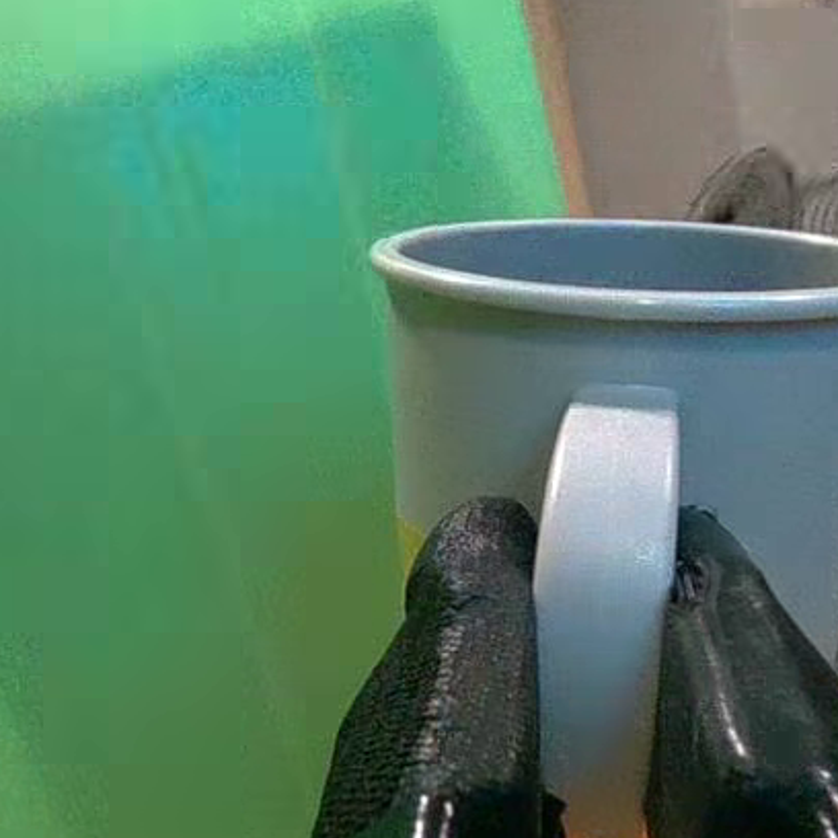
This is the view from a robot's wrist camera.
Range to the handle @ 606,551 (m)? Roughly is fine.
Around 0.07 m.
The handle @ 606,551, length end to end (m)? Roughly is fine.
around 0.05 m
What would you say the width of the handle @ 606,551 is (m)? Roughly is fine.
Just about 0.01 m.
